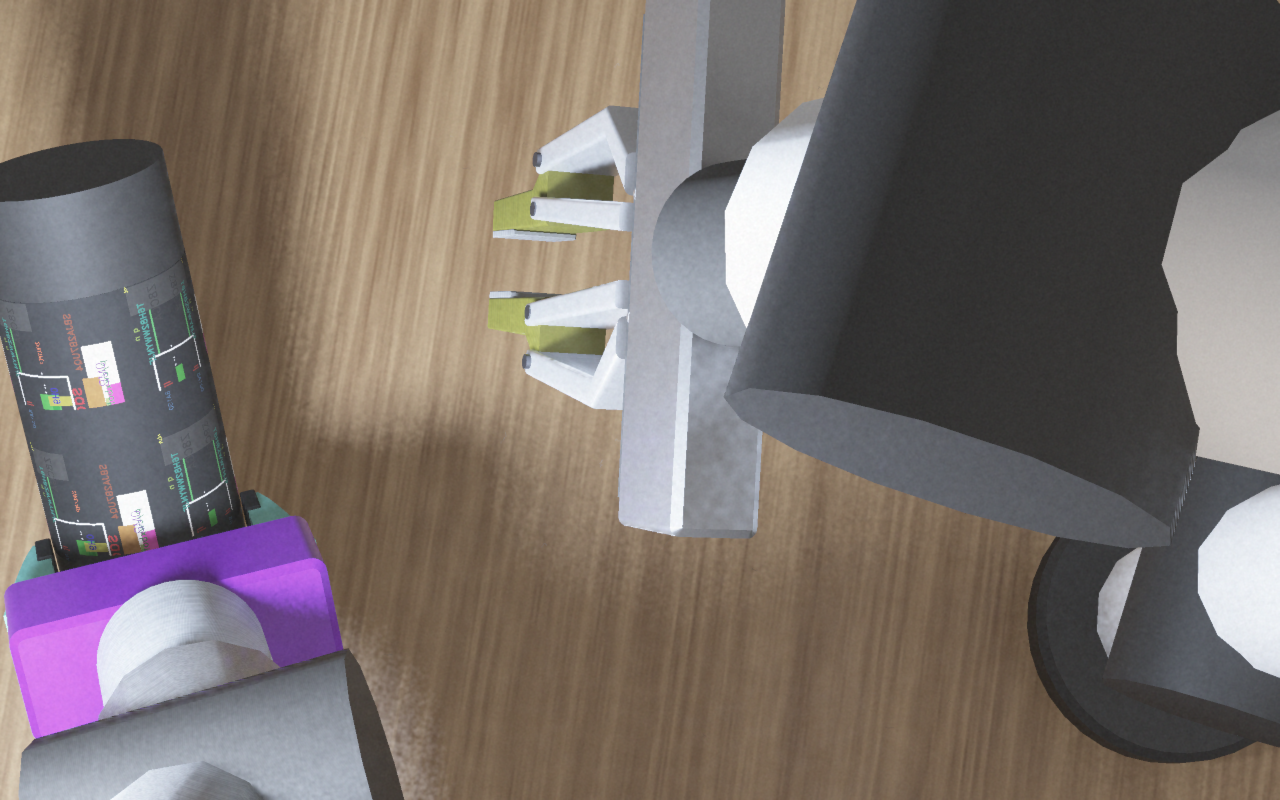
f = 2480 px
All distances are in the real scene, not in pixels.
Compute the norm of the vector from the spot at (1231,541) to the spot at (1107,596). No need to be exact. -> 20 centimetres
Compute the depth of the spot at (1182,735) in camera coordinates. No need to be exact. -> 108 centimetres
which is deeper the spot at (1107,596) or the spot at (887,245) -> the spot at (1107,596)
